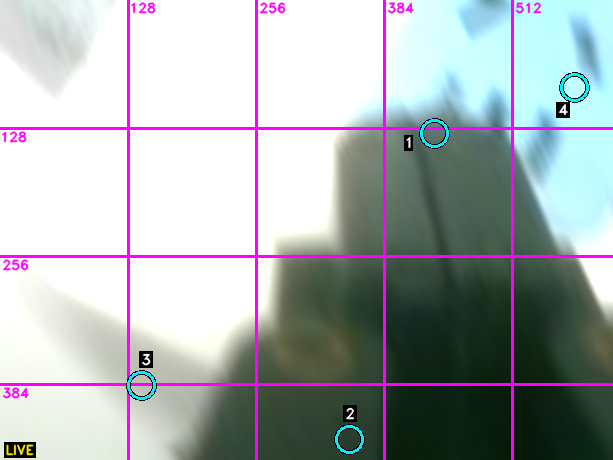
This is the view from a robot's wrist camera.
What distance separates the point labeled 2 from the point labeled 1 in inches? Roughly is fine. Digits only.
2

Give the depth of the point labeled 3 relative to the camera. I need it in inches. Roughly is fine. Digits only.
6

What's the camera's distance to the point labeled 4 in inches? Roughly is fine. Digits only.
5

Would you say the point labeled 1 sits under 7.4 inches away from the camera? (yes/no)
yes

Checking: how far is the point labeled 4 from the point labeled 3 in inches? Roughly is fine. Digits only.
3

